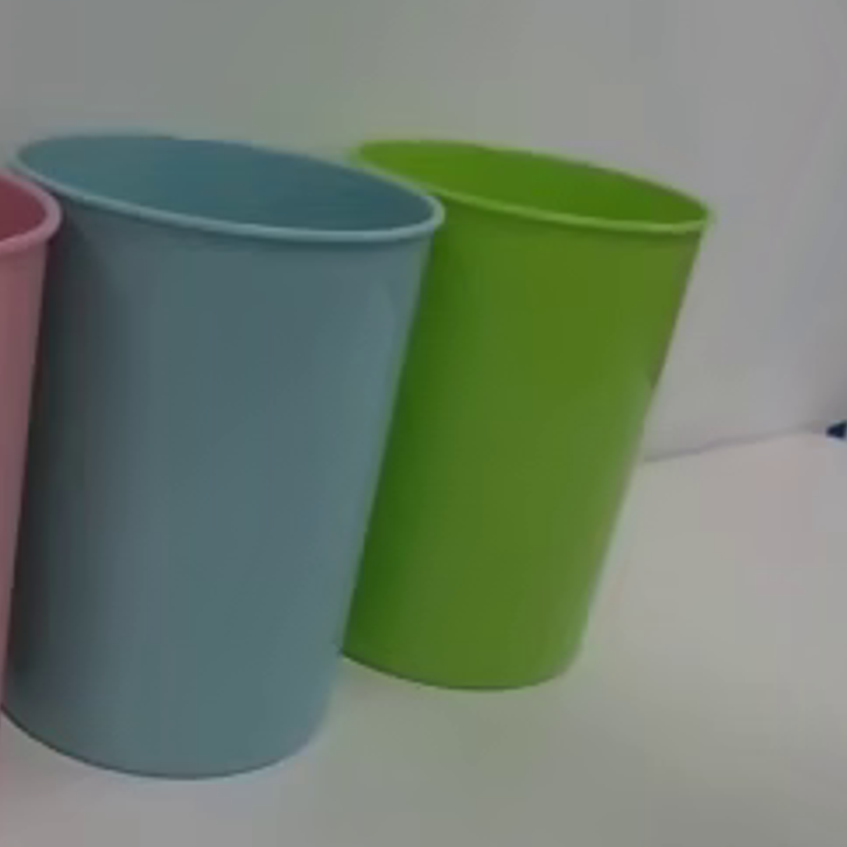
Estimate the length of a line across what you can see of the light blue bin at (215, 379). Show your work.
Real size ≈ 26.5 cm
Edge pixels: (217, 772), (230, 146)
Size in the image = √((230 − 217)² + (772 − 146)²) = 626 px
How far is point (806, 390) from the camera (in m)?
1.042
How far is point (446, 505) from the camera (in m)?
0.603
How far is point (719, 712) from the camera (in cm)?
65.7
